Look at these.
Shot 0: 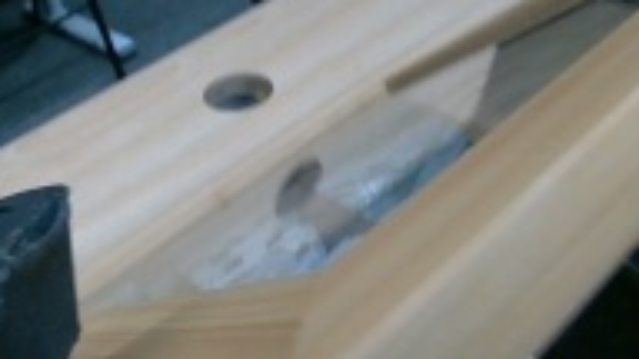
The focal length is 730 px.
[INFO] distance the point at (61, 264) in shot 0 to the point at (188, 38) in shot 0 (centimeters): 205.3
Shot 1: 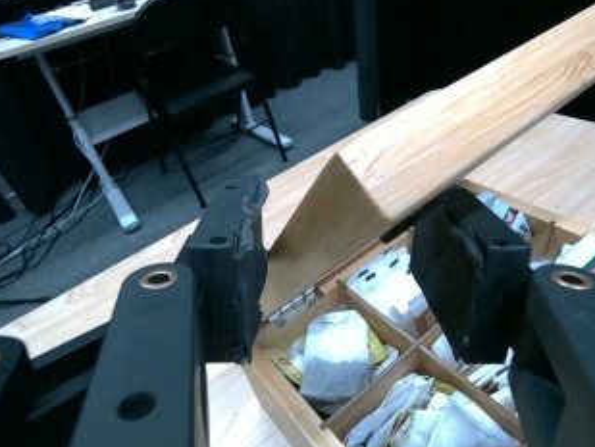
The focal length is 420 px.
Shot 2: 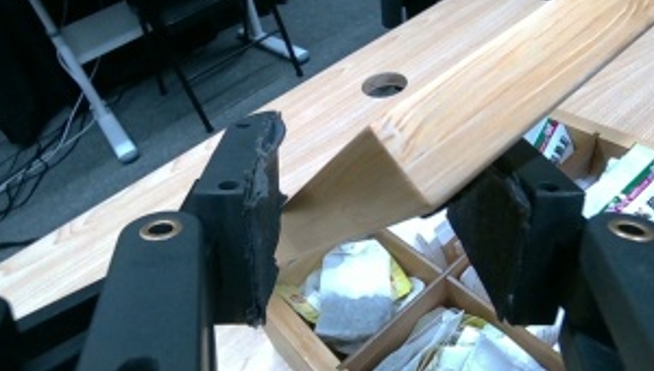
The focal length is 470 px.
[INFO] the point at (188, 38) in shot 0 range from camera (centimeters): 207.8
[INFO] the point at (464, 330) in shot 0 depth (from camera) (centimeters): 6.9
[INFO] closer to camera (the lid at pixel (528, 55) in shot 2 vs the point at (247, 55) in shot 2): lid at pixel (528, 55) in shot 2
